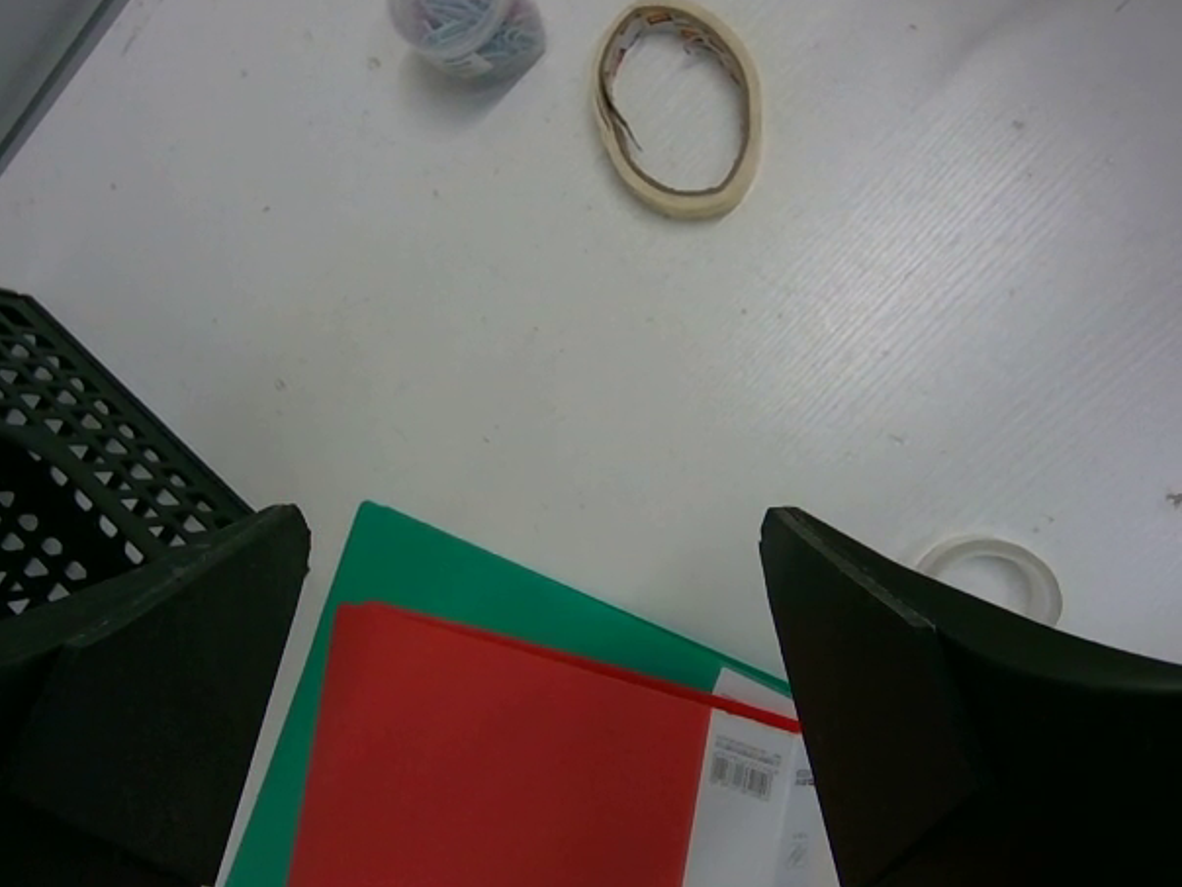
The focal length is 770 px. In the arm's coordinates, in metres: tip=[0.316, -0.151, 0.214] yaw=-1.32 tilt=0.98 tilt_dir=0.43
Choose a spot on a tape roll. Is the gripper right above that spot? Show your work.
Tape roll: at (670, 16)
Spot straight below the gripper: (673, 505)
Gap right in the image ≈ 0.004 m
Gap up in the image ≈ 0.232 m
Image right, in the arm's axes = (cos(yaw), sin(yaw)) = (cos(-1.32), sin(-1.32)) = (0.248, -0.969)
Image up, in the arm's axes = (-sin(yaw), cos(yaw)) = (0.969, 0.248)
Move = gap right × image right + gap up × image up = 0.004 × (0.248, -0.969) + 0.232 × (0.969, 0.248) = (0.226, 0.054) m
New position = tip + move = (0.316, -0.151) + (0.226, 0.054) = (0.542, -0.097) m
Length of the move = √(0.226² + 0.054²) = 0.232 m
Lined up (within 0.02 m)? 0.232 ≥ 0.02, so no
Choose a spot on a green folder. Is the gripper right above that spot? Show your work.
Green folder: at (406, 564)
Spot straight below the gripper: (673, 505)
Gap right in the image ≈ -0.137 m
Gap up in the image ≈ -0.030 m
Image right, in the arm's axes = (cos(yaw), sin(yaw)) = (cos(-1.32), sin(-1.32)) = (0.248, -0.969)
Image up, in the arm's axes = (-sin(yaw), cos(yaw)) = (0.969, 0.248)
Move = gap right × image right + gap up × image up = -0.137 × (0.248, -0.969) + (-0.030) × (0.969, 0.248) = (-0.063, 0.125) m
New position = tip + move = (0.316, -0.151) + (-0.063, 0.125) = (0.253, -0.026) m
Length of the move = √((-0.063)² + 0.125²) = 0.140 m
Lined up (within 0.02 m)? 0.140 ≥ 0.02, so no
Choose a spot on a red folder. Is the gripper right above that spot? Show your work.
Red folder: at (488, 766)
Spot straight below the gripper: (673, 505)
Gap right in the image ≈ -0.089 m
Gap up in the image ≈ -0.124 m
Image right, in the arm's axes = (cos(yaw), sin(yaw)) = (cos(-1.32), sin(-1.32)) = (0.248, -0.969)
Image up, in the arm's axes = (-sin(yaw), cos(yaw)) = (0.969, 0.248)
Move = gap right × image right + gap up × image up = -0.089 × (0.248, -0.969) + (-0.124) × (0.969, 0.248) = (-0.142, 0.055) m
New position = tip + move = (0.316, -0.151) + (-0.142, 0.055) = (0.174, -0.096) m
Length of the move = √((-0.142)² + 0.055²) = 0.152 m
Lined up (within 0.02 m)? 0.152 ≥ 0.02, so no
